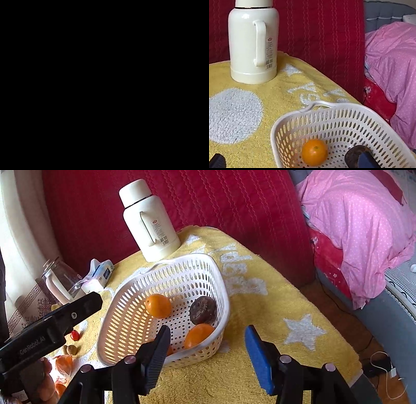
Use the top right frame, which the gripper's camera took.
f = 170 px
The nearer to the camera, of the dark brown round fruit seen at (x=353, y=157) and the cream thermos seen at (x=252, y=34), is the dark brown round fruit.
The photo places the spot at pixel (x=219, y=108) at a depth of 29.1 centimeters.
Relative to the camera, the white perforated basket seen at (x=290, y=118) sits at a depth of 20.8 centimeters.
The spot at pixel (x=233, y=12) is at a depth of 32.2 centimeters.
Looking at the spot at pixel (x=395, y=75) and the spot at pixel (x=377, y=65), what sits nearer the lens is the spot at pixel (x=395, y=75).
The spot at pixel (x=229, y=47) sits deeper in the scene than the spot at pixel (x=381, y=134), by 13.8 centimeters.
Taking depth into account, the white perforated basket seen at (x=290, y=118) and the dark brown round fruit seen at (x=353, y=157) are 11.1 centimeters apart.
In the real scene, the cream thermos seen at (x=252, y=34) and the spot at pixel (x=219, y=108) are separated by 16.9 centimeters, point to point.
